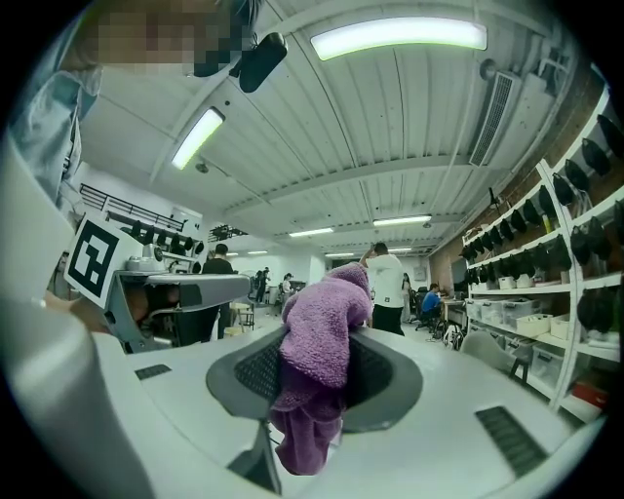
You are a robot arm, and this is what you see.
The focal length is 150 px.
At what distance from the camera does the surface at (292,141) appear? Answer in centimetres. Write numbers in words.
One hundred seventy centimetres.
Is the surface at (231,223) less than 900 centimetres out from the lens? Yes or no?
Yes.
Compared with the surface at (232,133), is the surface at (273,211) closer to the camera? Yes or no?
No.
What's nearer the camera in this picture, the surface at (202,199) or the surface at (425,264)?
The surface at (202,199).
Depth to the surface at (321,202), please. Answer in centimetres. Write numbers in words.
Three hundred eighteen centimetres.
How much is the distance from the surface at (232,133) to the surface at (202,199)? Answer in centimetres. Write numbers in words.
Two hundred twenty-six centimetres.
